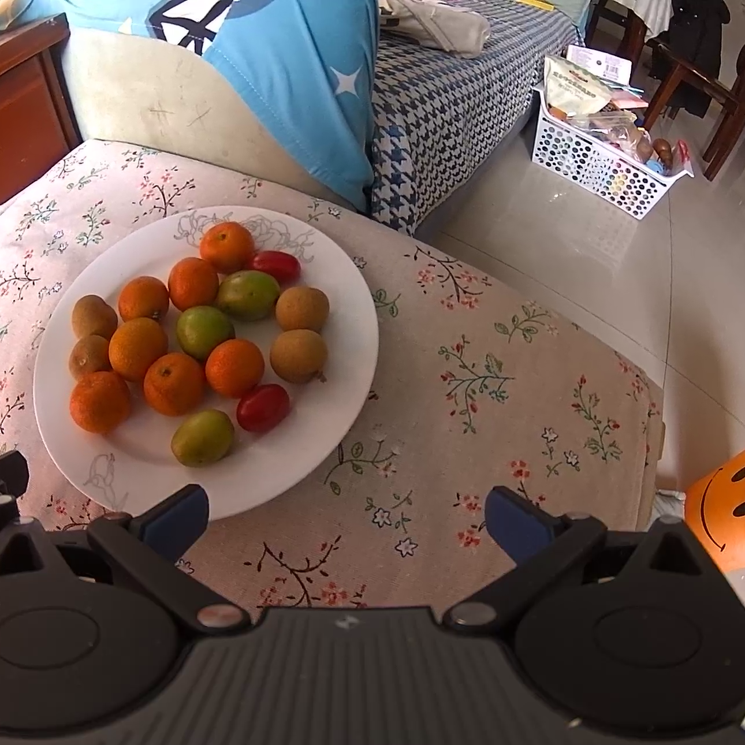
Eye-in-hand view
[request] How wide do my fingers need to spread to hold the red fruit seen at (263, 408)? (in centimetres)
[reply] 2.7 cm.
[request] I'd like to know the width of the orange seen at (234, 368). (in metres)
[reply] 0.030 m.
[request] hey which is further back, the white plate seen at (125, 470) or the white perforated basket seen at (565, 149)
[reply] The white perforated basket.
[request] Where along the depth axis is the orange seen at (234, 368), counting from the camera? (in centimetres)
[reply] 19.8 cm.
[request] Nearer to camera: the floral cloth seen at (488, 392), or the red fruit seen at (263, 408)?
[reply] The red fruit.
